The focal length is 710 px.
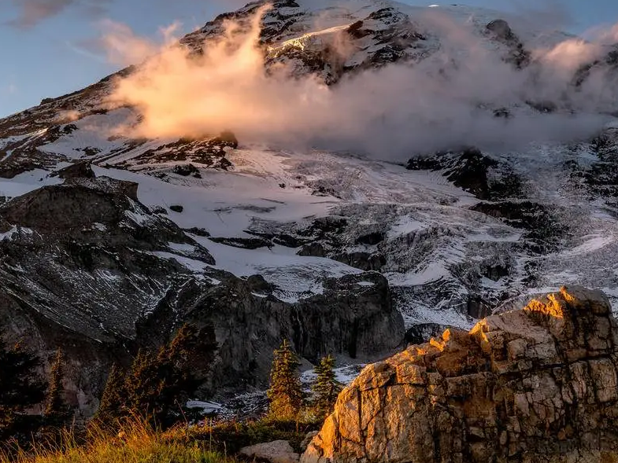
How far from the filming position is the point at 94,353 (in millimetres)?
67686

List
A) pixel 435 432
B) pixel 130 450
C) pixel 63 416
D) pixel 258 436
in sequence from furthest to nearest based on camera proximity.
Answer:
pixel 63 416, pixel 258 436, pixel 435 432, pixel 130 450

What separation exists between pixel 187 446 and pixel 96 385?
59.5 meters

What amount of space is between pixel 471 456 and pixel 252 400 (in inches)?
2653

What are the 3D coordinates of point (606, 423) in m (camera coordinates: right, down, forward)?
(5.33, 3.44, 12.62)

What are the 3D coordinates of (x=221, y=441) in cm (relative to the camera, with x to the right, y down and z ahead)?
(-170, 409, 1376)

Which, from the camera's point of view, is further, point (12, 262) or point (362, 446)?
point (12, 262)

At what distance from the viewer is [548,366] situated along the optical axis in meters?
12.9

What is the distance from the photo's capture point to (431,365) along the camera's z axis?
42.2 ft

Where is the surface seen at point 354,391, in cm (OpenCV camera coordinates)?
(83, 290, 1284)

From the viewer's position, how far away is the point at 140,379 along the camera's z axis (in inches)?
1351

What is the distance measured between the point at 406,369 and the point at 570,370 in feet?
9.95

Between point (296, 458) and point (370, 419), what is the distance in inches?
83.4

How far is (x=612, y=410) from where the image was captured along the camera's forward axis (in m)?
12.8

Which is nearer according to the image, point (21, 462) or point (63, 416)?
point (21, 462)

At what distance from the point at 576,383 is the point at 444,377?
2.43 metres

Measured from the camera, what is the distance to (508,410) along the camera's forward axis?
12419mm

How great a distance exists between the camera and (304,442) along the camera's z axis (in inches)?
574

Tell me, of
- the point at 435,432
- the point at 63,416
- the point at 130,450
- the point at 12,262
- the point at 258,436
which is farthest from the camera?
the point at 12,262

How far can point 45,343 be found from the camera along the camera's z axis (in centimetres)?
6436

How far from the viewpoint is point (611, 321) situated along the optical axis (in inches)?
537

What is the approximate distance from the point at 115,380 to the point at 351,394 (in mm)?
33449
